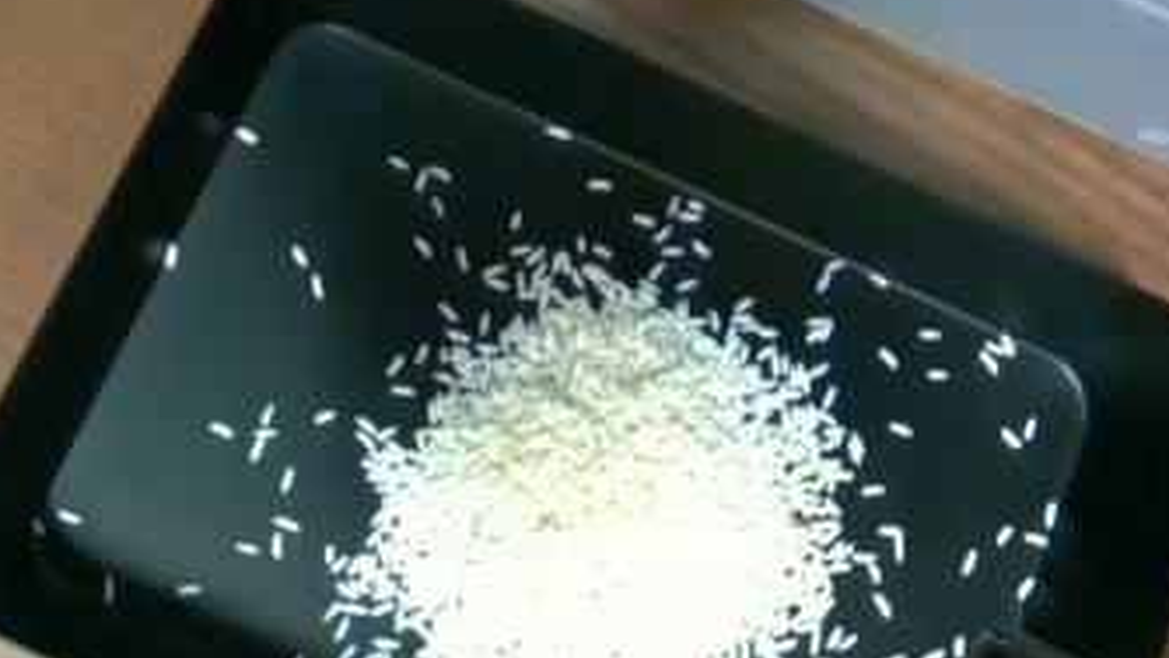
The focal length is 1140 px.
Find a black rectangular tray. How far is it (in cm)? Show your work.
Position in the image: (474, 71)
Edges: (90, 242), (945, 636)
Span in pixels = sqrt((945 - 90)^2 + (636 - 242)^2) = 941 px
Real span: about 24.5 cm
Depth = focal length * real span / span in pixels = 1140 * 24.5 / 941 = 29.7 cm
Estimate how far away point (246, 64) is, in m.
0.309
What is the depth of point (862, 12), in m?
0.329
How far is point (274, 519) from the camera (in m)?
0.292
